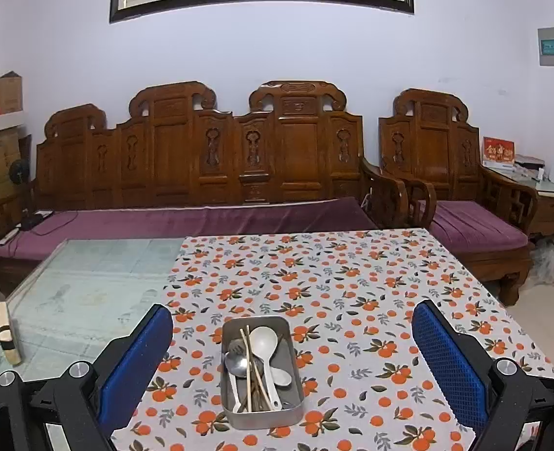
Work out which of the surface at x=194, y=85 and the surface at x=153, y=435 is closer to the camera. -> the surface at x=153, y=435
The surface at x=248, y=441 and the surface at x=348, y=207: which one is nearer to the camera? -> the surface at x=248, y=441
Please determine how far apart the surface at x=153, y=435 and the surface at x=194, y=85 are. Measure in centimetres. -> 158.4 cm
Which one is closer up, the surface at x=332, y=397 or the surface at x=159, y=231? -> the surface at x=332, y=397
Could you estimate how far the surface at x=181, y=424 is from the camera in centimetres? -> 37.8 cm
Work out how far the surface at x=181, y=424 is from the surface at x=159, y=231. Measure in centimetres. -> 103.2 cm
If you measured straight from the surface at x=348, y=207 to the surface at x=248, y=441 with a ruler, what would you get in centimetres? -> 126.2 cm
